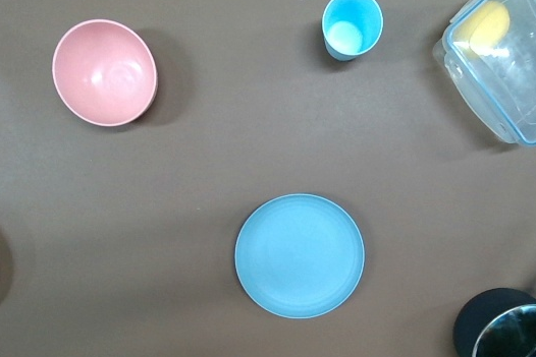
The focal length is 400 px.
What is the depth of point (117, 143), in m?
0.59
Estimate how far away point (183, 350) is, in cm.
65.3
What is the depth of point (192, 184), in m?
0.60
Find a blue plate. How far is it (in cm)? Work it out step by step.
Pixel: (301, 256)
Opposite edges: (234, 256), (365, 256)
Size in pixels = 365 − 234 = 131 px
Real size ≈ 20.4 cm
Distance from the camera = focal length × real size / size in pixels = 400 × 20.4 / 131 = 62.3 cm
